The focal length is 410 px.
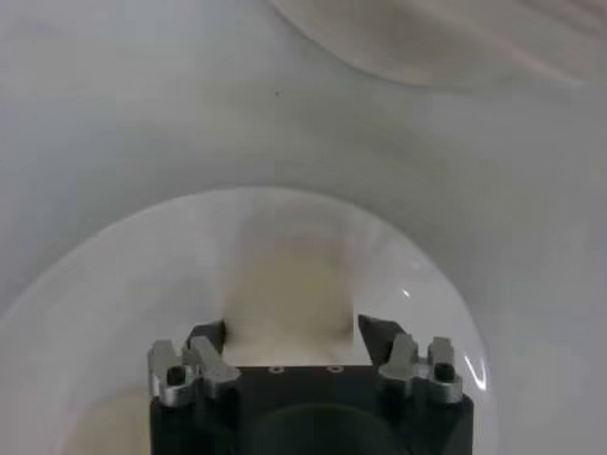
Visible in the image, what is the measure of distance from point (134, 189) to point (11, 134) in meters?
0.07

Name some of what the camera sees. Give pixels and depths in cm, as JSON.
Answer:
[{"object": "white plate", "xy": [64, 322], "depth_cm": 19.6}]

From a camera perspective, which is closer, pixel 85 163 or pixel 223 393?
pixel 223 393

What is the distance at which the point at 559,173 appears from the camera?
0.31 m

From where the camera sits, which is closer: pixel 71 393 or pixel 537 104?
pixel 71 393

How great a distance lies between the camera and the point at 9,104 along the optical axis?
20.4cm

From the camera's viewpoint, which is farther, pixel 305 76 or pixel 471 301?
pixel 471 301

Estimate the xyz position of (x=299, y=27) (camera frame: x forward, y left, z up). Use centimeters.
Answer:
(25.0, 0.3, 12.2)

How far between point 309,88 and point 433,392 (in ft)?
0.60

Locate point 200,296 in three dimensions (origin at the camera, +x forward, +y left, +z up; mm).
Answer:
(227, 58, -39)

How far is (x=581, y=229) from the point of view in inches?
12.63

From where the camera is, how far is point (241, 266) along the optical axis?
0.23 m

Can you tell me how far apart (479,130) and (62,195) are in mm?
270

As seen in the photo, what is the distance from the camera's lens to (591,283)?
32.4cm

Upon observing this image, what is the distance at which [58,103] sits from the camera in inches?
8.32

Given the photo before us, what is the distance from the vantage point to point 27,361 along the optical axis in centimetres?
19.0

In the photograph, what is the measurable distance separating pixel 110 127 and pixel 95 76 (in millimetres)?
29

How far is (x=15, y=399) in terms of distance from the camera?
0.19 meters
